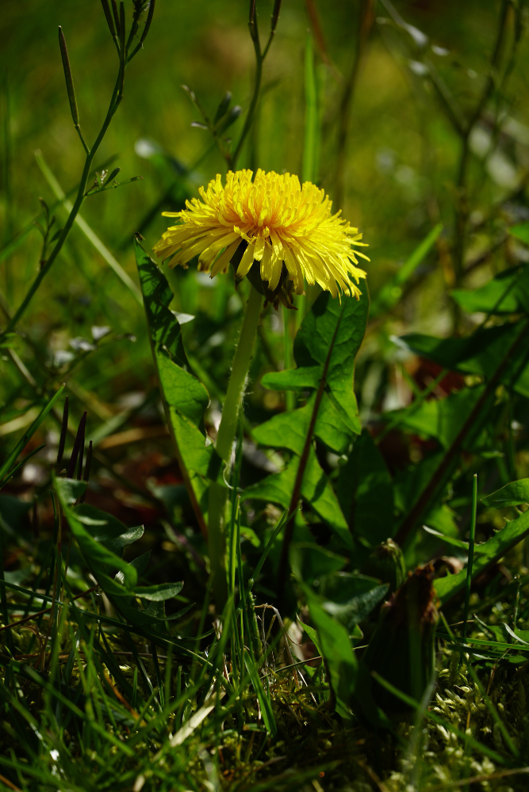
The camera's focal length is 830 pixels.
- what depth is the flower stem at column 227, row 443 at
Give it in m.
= 0.179
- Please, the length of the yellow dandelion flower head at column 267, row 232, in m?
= 0.040
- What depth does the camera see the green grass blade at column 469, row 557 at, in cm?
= 16.4
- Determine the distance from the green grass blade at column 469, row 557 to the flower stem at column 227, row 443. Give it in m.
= 0.055
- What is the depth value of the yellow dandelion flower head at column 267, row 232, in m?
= 0.161
